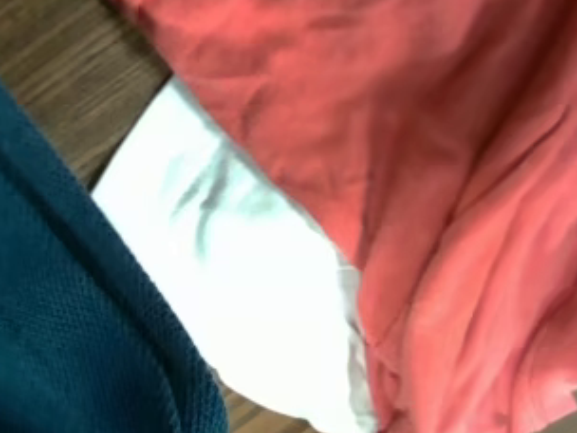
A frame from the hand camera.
How far into the scene is the spot at pixel (274, 325), counting from the camera?
Answer: It's roughly 0.21 meters from the lens.
Depth reading at the spot at pixel (143, 116)?
Answer: 0.16 meters from the camera.
the depth at the spot at pixel (175, 82)?
Answer: Looks like 0.16 meters.
Please give distance of the spot at pixel (319, 354) from the spot at pixel (175, 82).
Answer: Around 0.11 meters.
So how far away from us is the spot at pixel (93, 141) in this picture?
Answer: About 0.16 meters.
So how far is the spot at pixel (158, 50) from the spot at pixel (192, 114)?
Answer: The distance is about 0.02 meters.
Depth to the spot at pixel (158, 50), please.
Answer: Estimated at 0.15 meters.
